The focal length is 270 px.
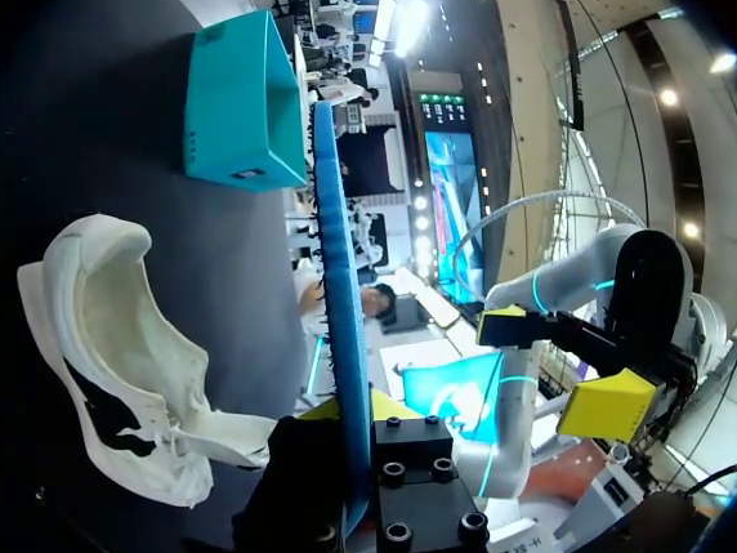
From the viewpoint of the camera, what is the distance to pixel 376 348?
5001mm

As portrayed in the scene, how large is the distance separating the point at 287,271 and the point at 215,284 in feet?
1.741

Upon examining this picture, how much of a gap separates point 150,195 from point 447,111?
24.110 ft

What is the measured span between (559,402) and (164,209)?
8.940 feet

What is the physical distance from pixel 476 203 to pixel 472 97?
2843 millimetres

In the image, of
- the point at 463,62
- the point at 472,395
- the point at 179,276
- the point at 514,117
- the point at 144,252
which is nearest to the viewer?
the point at 144,252

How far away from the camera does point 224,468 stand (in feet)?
0.984

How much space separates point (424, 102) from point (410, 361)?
19.917ft

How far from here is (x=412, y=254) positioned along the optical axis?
6.834 meters

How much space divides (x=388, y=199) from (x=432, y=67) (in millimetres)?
3880

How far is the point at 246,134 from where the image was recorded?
31.3 centimetres

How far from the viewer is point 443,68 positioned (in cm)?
540.6

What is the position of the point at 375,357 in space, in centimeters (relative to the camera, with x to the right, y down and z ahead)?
(13.0, 144.9, 472.5)

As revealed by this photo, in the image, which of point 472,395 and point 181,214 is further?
point 472,395

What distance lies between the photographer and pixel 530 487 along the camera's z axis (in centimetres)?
165.3

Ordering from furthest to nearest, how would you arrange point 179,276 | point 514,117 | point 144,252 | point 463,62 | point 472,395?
1. point 463,62
2. point 514,117
3. point 472,395
4. point 179,276
5. point 144,252

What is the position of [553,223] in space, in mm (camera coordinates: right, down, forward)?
(3965, -1167, 4803)

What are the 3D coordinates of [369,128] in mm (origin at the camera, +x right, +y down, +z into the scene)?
(29, -3567, 5874)

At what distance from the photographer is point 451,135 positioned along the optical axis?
605.1 centimetres

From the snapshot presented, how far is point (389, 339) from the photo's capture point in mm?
5312

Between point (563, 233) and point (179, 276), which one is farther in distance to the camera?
point (563, 233)

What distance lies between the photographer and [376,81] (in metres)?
5.517
